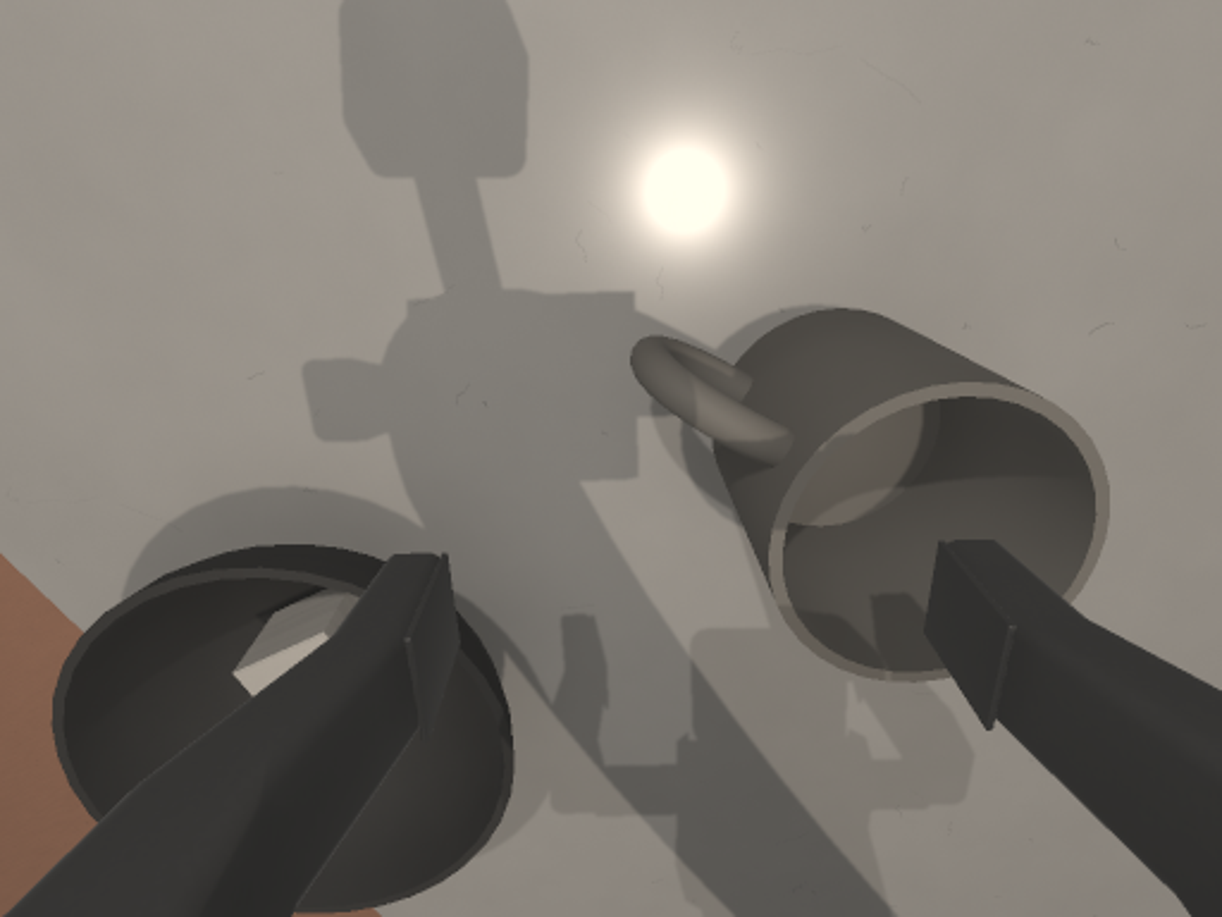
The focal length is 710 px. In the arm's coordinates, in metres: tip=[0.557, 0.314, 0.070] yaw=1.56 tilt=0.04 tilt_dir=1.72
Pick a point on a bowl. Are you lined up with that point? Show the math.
Bowl: pixel (189, 684)
Spot straight below the gripper: (641, 388)
Offset right in the image ≈ -0.152 m
Offset up in the image ≈ -0.091 m
Image right, in the arm's axes = (cos(yaw), sin(yaw)) = (cos(1.56), sin(1.56)) = (0.011, 1.000)
Image up, in the arm's axes = (-sin(yaw), cos(yaw)) = (-1.000, 0.011)
Move = offset right × image right + offset up × image up = -0.152 × (0.011, 1.000) + (-0.091) × (-1.000, 0.011) = (0.089, -0.153) m
Target = tip + move = (0.557, 0.314) + (0.089, -0.153) = (0.646, 0.161) m
Length of the move = √(0.089² + (-0.153)²) = 0.177 m
Lined up (within 0.02 m)? 0.177 ≥ 0.02, so no
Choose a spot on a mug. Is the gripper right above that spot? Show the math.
Mug: pixel (881, 474)
Spot straight below the gripper: (641, 388)
Offset right in the image ≈ 0.077 m
Offset up in the image ≈ -0.030 m
Image right, in the arm's axes = (cos(yaw), sin(yaw)) = (cos(1.56), sin(1.56)) = (0.011, 1.000)
Image up, in the arm's axes = (-sin(yaw), cos(yaw)) = (-1.000, 0.011)
Move = offset right × image right + offset up × image up = 0.077 × (0.011, 1.000) + (-0.030) × (-1.000, 0.011) = (0.031, 0.077) m
Target = tip + move = (0.557, 0.314) + (0.031, 0.077) = (0.588, 0.391) m
Length of the move = √(0.031² + 0.077²) = 0.083 m
Lined up (within 0.02 m)? 0.083 ≥ 0.02, so no
